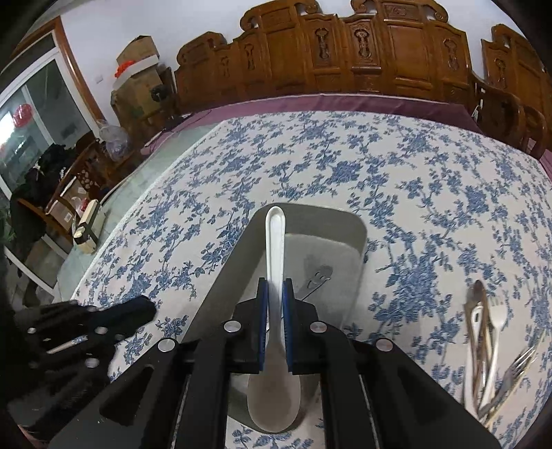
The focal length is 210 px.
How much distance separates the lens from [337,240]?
24.1 cm

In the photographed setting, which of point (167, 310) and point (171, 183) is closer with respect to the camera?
point (167, 310)

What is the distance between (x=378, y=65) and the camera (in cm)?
72.9

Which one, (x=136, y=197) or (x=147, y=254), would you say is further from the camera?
(x=136, y=197)

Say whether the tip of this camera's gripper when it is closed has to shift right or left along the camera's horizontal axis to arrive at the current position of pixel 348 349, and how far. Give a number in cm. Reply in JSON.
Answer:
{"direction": "right", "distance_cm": 2.6}

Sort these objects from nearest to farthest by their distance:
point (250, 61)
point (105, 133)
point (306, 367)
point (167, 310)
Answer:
point (306, 367)
point (167, 310)
point (250, 61)
point (105, 133)

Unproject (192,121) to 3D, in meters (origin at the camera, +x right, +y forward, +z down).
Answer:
(-0.589, 1.295, -0.804)

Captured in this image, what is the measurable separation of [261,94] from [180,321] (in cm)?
136.4

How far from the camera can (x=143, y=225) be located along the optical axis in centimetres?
39.5

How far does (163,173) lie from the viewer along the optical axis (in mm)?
539

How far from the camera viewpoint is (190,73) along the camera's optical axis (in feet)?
4.13

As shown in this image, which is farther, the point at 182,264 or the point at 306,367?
the point at 182,264

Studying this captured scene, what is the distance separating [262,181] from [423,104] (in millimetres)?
913

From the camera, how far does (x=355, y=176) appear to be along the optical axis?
0.31 metres

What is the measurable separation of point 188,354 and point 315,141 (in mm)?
435

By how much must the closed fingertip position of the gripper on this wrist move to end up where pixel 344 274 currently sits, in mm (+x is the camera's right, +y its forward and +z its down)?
(74, 88, 7)

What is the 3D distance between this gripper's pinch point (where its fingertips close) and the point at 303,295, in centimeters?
9.5

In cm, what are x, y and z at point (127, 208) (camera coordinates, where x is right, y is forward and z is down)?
(-41.5, 49.2, -6.9)

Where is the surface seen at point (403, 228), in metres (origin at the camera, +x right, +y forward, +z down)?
(0.161, 0.230, -0.006)

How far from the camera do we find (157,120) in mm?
1384

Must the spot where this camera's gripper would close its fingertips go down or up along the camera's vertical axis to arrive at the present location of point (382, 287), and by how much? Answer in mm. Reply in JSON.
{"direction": "down", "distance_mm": 20}

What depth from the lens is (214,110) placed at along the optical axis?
130.2cm

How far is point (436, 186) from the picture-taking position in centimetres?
25.2

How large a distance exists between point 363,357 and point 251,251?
0.610 feet

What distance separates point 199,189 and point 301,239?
0.850ft

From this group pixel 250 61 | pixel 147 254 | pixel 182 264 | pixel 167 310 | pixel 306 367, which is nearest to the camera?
pixel 306 367

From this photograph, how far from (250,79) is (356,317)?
1.45 meters
